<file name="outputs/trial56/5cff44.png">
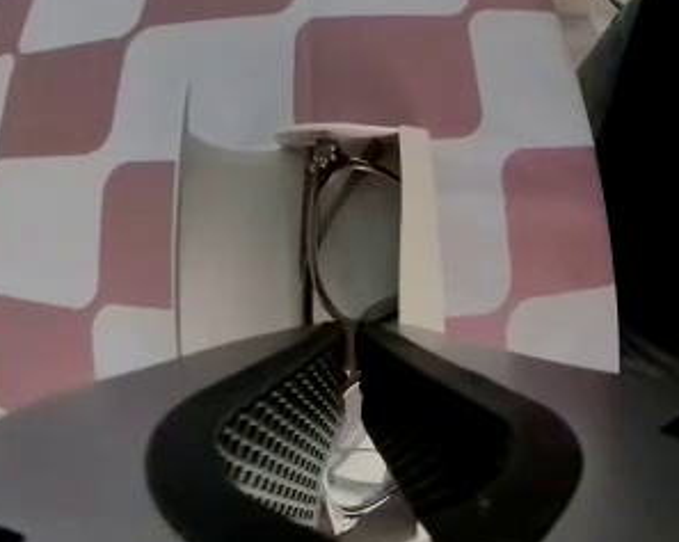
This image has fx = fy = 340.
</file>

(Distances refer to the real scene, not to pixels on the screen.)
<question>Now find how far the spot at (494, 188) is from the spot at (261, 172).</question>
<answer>3.9in</answer>
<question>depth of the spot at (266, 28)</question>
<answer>5.2in</answer>
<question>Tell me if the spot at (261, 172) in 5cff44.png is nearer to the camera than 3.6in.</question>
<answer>No</answer>
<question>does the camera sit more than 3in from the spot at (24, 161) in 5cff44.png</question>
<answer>Yes</answer>
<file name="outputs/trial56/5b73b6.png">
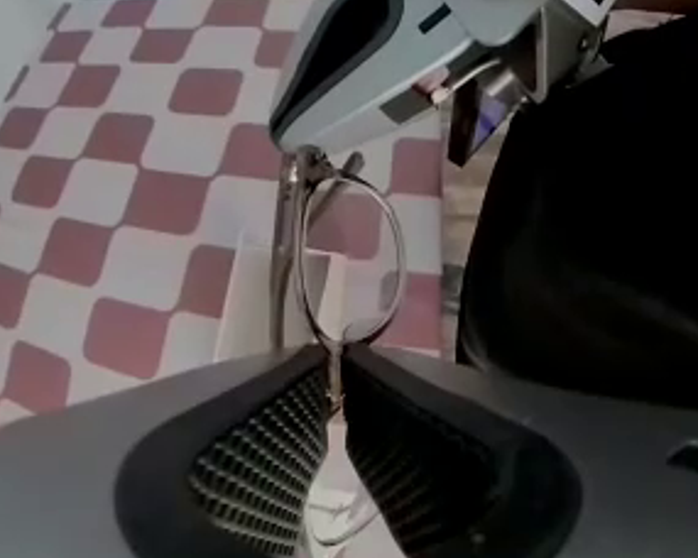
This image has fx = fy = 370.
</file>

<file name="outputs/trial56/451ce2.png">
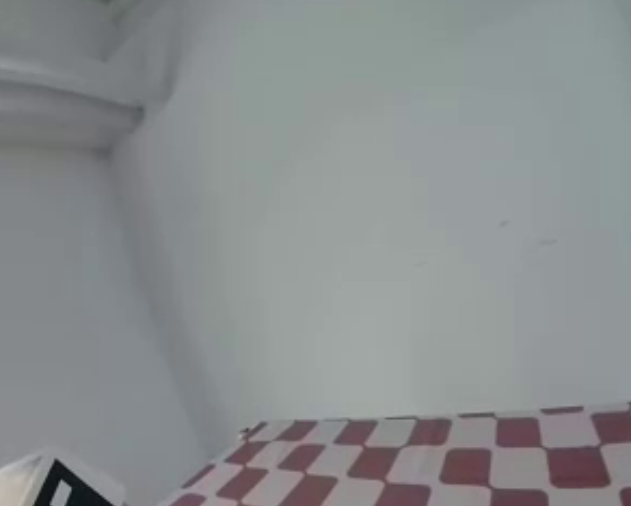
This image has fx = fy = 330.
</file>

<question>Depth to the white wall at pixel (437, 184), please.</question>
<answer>39.6in</answer>
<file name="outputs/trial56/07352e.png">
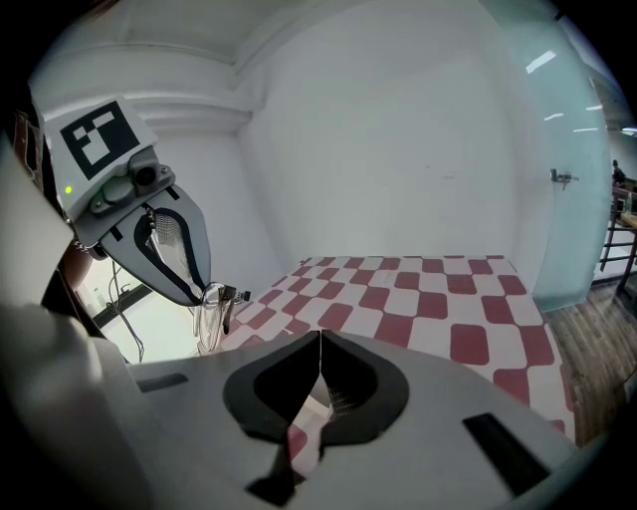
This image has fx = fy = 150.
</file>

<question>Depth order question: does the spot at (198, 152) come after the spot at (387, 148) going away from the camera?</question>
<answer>Yes</answer>
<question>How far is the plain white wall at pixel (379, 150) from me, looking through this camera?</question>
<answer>31.2in</answer>
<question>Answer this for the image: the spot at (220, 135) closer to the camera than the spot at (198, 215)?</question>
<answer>No</answer>
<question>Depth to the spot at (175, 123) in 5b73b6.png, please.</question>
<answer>14.0in</answer>
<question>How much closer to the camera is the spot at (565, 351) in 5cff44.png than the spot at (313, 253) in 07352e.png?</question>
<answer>51.5in</answer>
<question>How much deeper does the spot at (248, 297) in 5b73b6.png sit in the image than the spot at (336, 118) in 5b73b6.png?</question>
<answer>6.9in</answer>
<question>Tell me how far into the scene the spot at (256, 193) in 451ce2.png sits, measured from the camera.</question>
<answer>49.3in</answer>
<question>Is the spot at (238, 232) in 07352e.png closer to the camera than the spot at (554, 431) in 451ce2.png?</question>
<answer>No</answer>
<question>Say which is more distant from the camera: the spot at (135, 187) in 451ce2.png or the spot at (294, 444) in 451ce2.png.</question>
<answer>The spot at (135, 187) in 451ce2.png</answer>
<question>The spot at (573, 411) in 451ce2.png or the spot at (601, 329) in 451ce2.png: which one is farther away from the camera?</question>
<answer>The spot at (601, 329) in 451ce2.png</answer>
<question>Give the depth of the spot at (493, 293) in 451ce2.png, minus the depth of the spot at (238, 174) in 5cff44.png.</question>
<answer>31.8in</answer>
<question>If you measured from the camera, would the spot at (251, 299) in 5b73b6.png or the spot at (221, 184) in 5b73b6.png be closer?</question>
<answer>The spot at (251, 299) in 5b73b6.png</answer>
